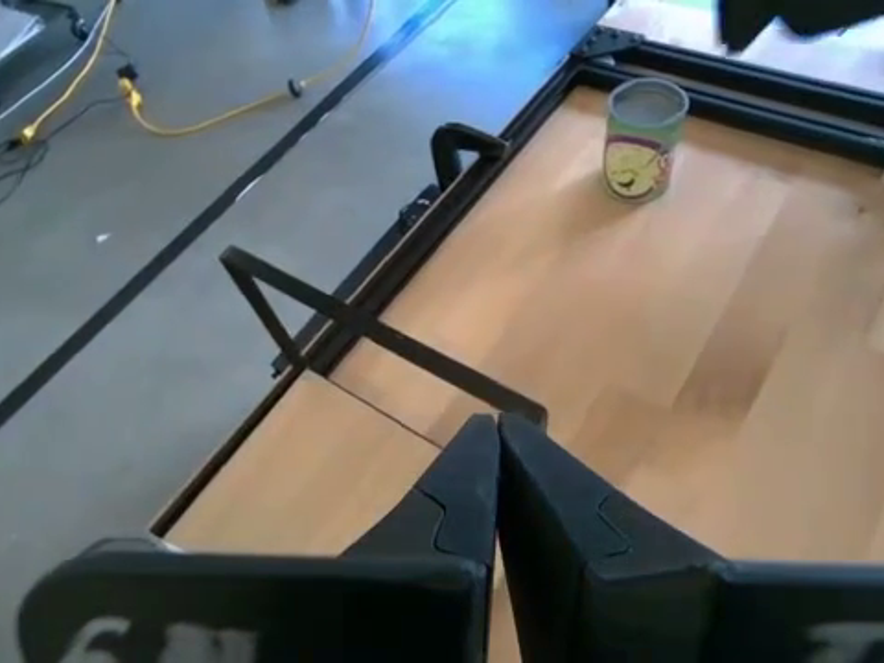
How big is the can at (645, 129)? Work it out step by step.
True span: about 10.5 cm
Endpoints: (640, 202), (650, 77)
Span in the image = sqrt((650 - 640)^2 + (202 - 77)^2) = 125 px
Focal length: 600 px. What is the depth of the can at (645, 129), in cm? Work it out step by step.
Depth = focal length * true span / span in the image = 600 * 10.5 / 125 = 50.4 cm
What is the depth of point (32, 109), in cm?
242.1
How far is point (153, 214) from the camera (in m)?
1.96
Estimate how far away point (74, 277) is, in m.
1.86
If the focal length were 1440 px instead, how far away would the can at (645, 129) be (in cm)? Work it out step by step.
Depth = focal length * true span / span in the image = 1440 * 10.5 / 125 = 121.0 cm
